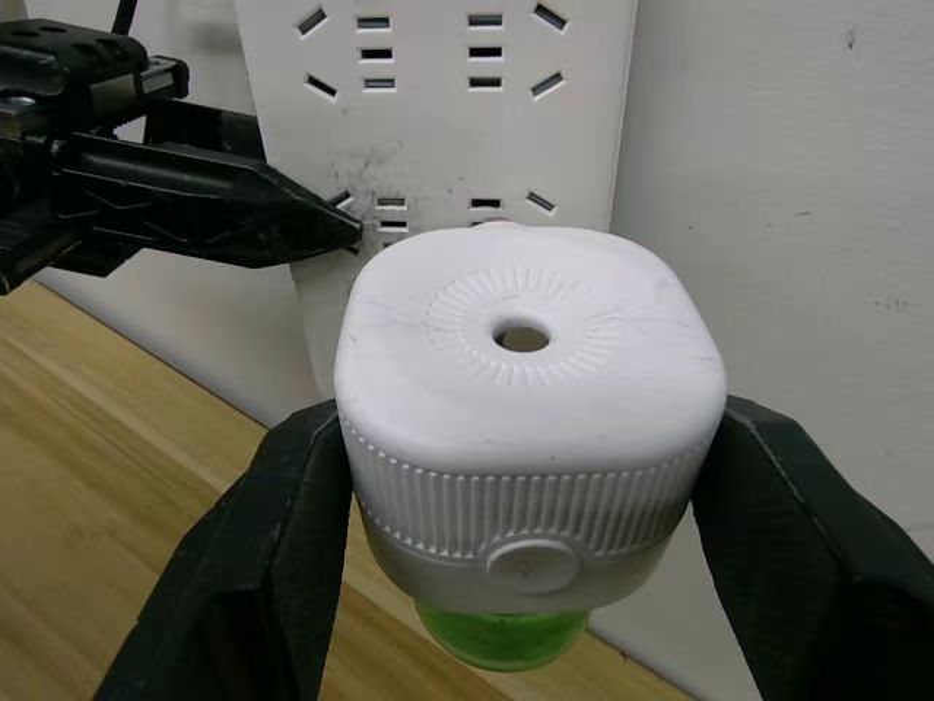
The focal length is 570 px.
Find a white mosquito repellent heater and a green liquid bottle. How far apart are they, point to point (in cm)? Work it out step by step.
White mosquito repellent heater: at (526, 380), depth ~ 7.8 cm
Green liquid bottle: at (502, 643), depth ~ 10.1 cm
Offset across the image ~ 4.8 cm
Depth offset = 10.1 - 7.8 = 2.3 cm
Straight-line distance = sqrt(offset across the image**2 + depth offset**2) = sqrt(4.8**2 + 2.3**2) = 5.3 cm
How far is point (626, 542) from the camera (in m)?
0.081
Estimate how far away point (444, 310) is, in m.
0.091
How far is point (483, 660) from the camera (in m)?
0.108
